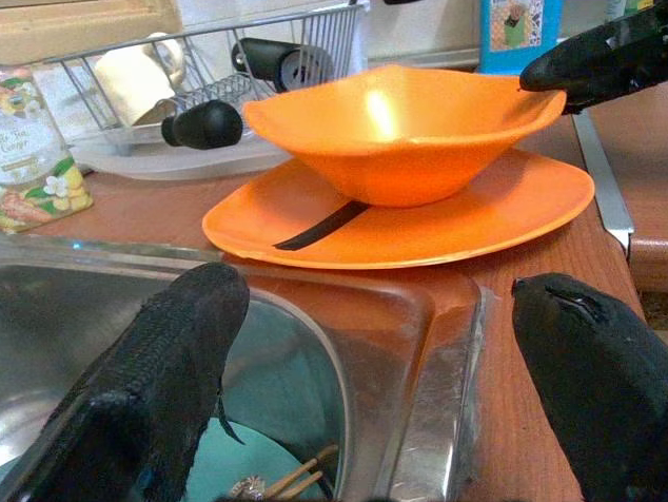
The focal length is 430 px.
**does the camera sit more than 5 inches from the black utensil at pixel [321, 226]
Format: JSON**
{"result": true}

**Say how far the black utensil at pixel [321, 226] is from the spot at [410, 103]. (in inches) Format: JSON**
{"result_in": 6.1}

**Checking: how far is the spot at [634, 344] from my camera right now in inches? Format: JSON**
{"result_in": 2.6}

